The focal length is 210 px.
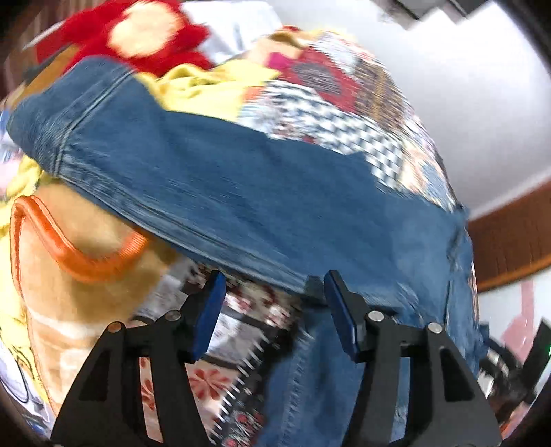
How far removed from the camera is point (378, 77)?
16.86 inches

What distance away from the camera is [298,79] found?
31.4 cm

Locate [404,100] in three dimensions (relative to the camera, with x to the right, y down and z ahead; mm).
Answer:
(418, -396, 511)

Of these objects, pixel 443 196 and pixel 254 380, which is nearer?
pixel 254 380

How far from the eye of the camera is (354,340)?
66mm

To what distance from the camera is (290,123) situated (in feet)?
0.729

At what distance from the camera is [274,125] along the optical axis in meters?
0.208

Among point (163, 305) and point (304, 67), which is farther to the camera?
point (304, 67)

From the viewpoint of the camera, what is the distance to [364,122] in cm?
28.8

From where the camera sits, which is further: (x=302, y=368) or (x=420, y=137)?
(x=420, y=137)

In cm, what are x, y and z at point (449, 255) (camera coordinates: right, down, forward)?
(30.1, 6.0, 27.2)

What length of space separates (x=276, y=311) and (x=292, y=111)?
21.5 centimetres

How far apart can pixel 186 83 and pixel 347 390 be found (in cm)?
40.8

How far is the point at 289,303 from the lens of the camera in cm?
18.6

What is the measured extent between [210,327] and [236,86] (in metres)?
0.258

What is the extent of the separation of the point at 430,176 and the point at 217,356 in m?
0.431

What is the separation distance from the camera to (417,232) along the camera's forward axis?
23.8cm

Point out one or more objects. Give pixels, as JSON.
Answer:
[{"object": "orange-handled bag", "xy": [86, 261]}, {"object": "sleeve", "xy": [241, 179]}]
